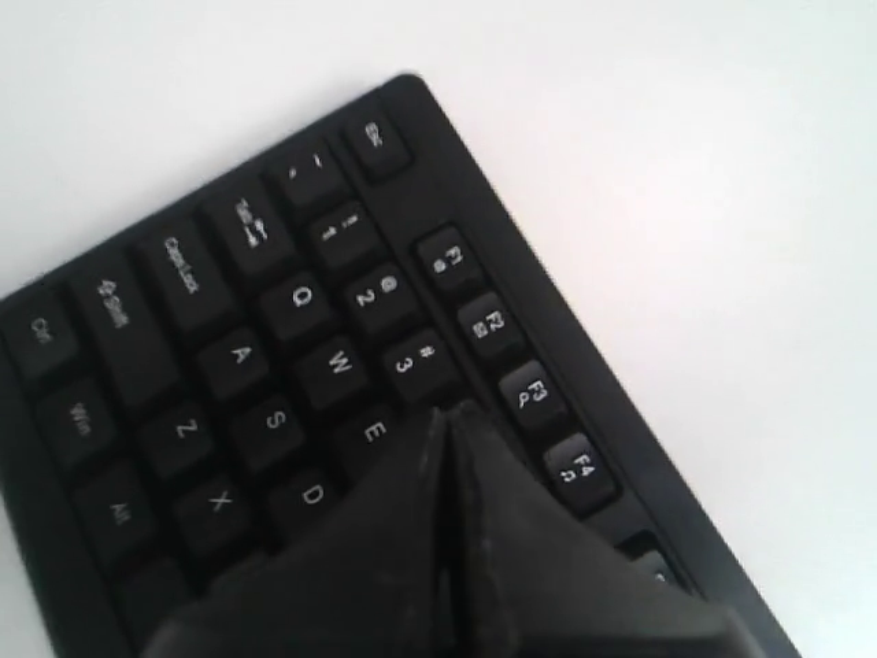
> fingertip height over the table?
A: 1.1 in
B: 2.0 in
B
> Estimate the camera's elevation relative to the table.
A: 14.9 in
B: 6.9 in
B
